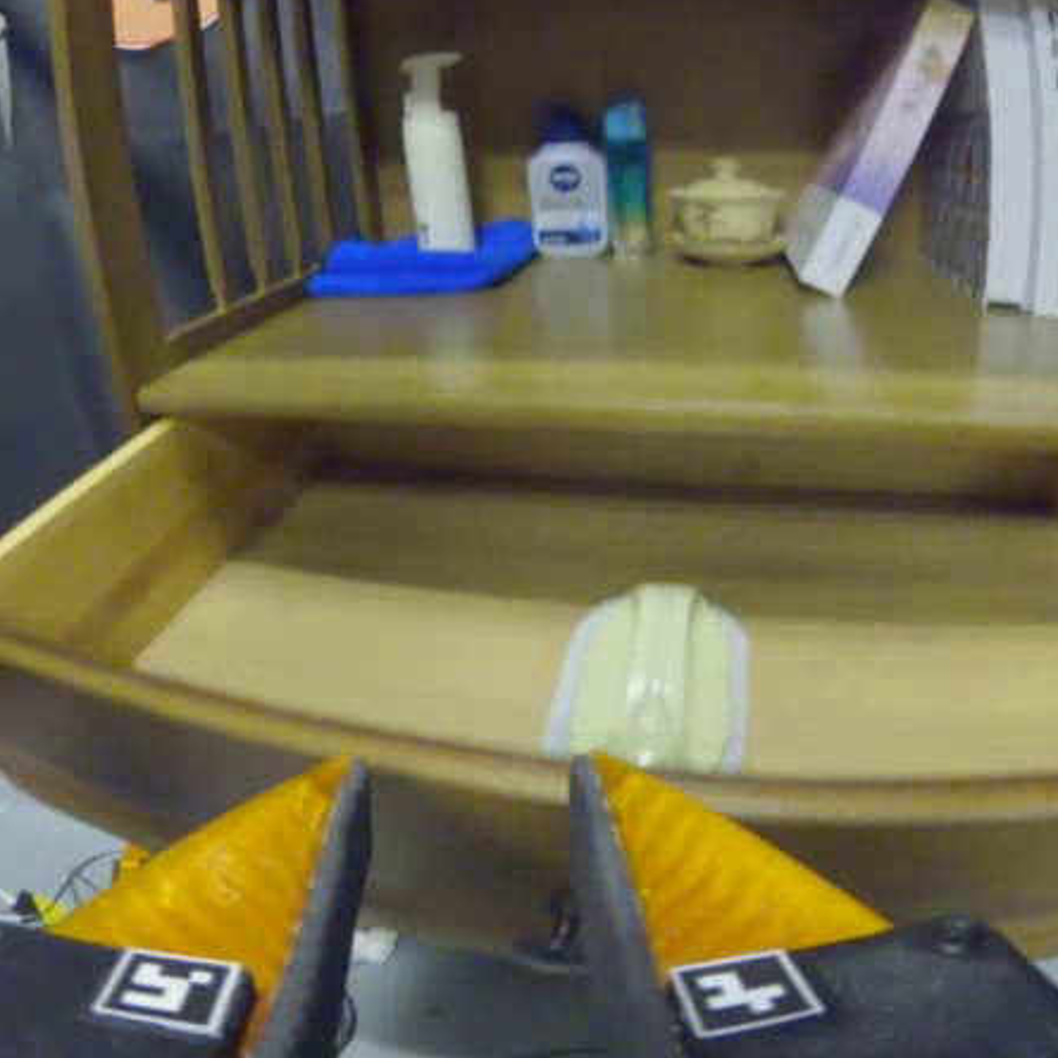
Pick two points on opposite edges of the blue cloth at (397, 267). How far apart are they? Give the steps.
Real size ~ 16.0 cm
Edges: (311, 278), (531, 250)
Size in pixels = sqrt((531 - 311)**2 + (278 - 250)**2) = 222 px
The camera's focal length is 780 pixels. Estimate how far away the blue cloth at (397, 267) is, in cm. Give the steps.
Depth = focal length * real size / size in pixels = 780 * 16.0 / 222 = 56.2 cm
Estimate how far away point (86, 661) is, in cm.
20.1
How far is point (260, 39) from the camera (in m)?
0.43
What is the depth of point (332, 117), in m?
0.58
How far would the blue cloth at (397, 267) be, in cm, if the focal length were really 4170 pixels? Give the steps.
Depth = focal length * real size / size in pixels = 4170 * 16.0 / 222 = 300.5 cm
